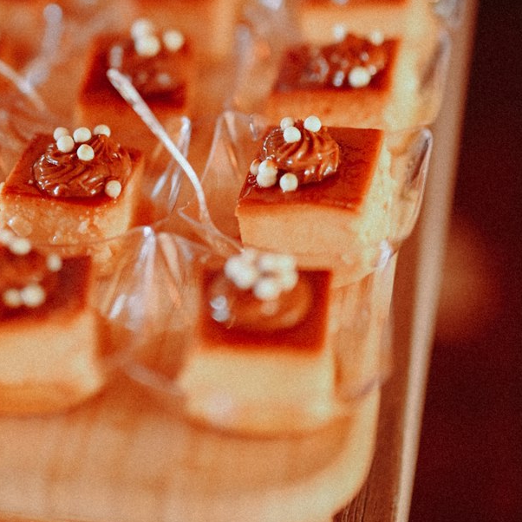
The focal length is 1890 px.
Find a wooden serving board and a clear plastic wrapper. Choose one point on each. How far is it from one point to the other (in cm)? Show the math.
Wooden serving board: at (135, 495), depth ≈ 51.8 cm
Clear plastic wrapper: at (251, 350), depth ≈ 52.9 cm
Offset across the image ≈ 5.0 cm
Depth offset = 52.9 - 51.8 = 1.1 cm
Straight-line distance = sqrt(offset across the image^2 + depth offset^2) = sqrt(5.0^2 + 1.1^2) = 5.1 cm
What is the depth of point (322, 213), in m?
0.582
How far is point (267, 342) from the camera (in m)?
0.530
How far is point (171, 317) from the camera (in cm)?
57.0
